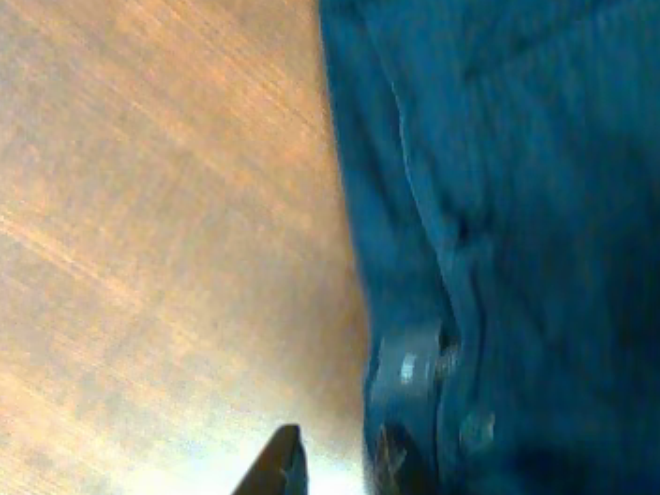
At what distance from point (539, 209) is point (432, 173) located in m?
0.06

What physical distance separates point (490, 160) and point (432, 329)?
0.09 metres

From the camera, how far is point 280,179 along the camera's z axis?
26.9 cm

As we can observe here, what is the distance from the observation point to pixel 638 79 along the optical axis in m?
0.29

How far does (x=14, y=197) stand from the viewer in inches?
9.67

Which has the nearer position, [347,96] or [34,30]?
[34,30]

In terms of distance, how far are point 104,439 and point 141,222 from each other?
3.84 inches

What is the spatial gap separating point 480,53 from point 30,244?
21.0 cm

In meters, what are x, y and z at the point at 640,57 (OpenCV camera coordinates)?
(0.148, -0.091, 0.284)

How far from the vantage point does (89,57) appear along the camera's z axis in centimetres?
24.3

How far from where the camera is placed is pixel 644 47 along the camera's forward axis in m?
0.28

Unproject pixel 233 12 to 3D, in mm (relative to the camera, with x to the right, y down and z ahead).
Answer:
(-40, -98, 253)

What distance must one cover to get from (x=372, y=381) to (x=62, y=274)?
0.15m

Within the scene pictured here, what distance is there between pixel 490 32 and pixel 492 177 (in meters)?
0.07

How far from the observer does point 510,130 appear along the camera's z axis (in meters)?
0.28

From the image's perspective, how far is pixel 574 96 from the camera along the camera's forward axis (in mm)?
283

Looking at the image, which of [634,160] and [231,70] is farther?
[634,160]

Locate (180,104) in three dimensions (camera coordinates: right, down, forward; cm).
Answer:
(-6.2, -6.0, 25.5)

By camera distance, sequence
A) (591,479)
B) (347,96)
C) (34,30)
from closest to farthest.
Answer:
(34,30), (347,96), (591,479)

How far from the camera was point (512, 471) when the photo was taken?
0.30 metres

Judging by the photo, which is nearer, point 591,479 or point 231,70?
point 231,70

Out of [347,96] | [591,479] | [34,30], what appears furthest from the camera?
[591,479]

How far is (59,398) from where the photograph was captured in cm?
26.3
